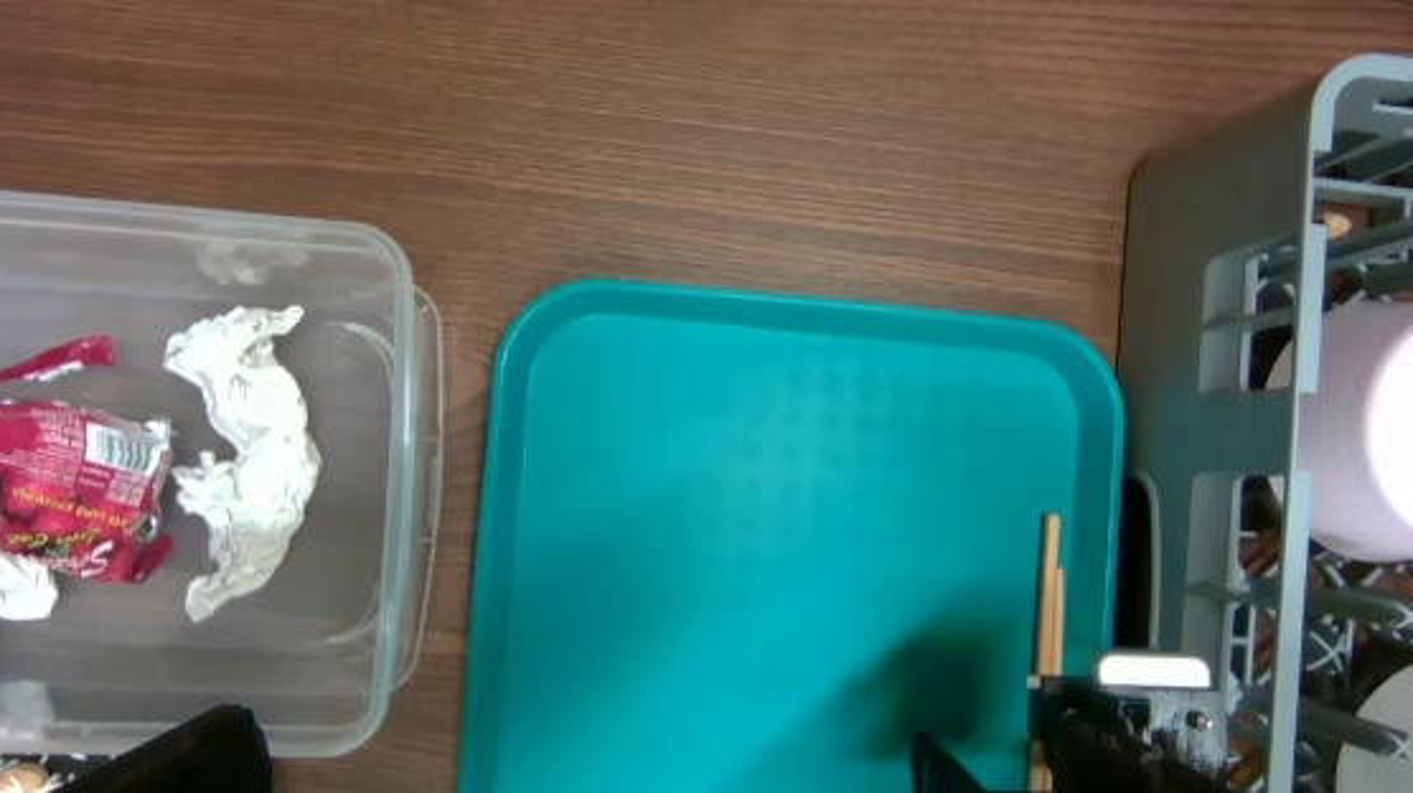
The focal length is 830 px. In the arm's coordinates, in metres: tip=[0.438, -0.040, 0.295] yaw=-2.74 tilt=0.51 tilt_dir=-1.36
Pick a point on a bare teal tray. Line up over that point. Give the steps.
Bare teal tray: pixel (781, 466)
Where the gripper would land: (595, 559)
Offset right in the picture ≈ 0.089 m
Offset up in the picture ≈ 0.046 m
Picture right, in the arm's axes = (cos(yaw), sin(yaw)) = (cos(-2.74), sin(-2.74)) = (-0.920, -0.391)
Picture up, in the arm's axes = (-sin(yaw), cos(yaw)) = (0.391, -0.920)
Move = offset right × picture right + offset up × picture up = 0.089 × (-0.920, -0.391) + 0.046 × (0.391, -0.920) = (-0.064, -0.077) m
Target = tip + move = (0.438, -0.040) + (-0.064, -0.077) = (0.374, -0.117) m
Length of the move = √((-0.064)² + (-0.077)²) = 0.100 m
Already lined up (within 0.02 m)? 0.100 ≥ 0.02, so no
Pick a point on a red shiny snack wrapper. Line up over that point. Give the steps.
Red shiny snack wrapper: pixel (41, 471)
Where the gripper would land: (595, 559)
Offset right in the picture ≈ -0.236 m
Offset up in the picture ≈ 0.038 m
Picture right, in the arm's axes = (cos(yaw), sin(yaw)) = (cos(-2.74), sin(-2.74)) = (-0.920, -0.391)
Picture up, in the arm's axes = (-sin(yaw), cos(yaw)) = (0.391, -0.920)
Move = offset right × picture right + offset up × picture up = -0.236 × (-0.920, -0.391) + 0.038 × (0.391, -0.920) = (0.232, 0.057) m
Target = tip + move = (0.438, -0.040) + (0.232, 0.057) = (0.670, 0.017) m
Length of the move = √(0.232² + 0.057²) = 0.239 m
Already lined up (within 0.02 m)? 0.239 ≥ 0.02, so no
